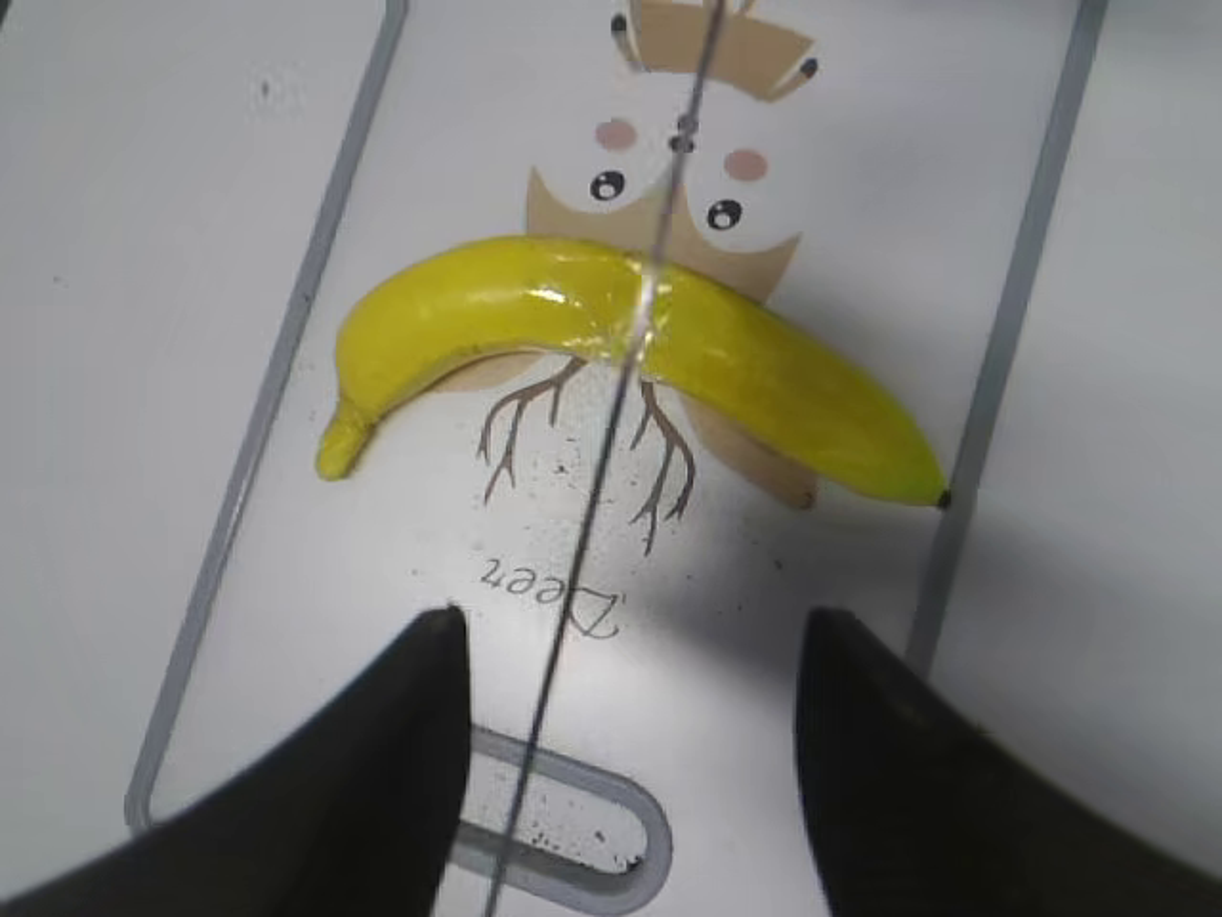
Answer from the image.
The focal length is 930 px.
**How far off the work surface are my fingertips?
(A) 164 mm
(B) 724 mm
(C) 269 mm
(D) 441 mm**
(A)

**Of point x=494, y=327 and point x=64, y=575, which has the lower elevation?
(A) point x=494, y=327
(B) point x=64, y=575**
(B)

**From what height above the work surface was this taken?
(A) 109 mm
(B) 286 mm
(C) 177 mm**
(B)

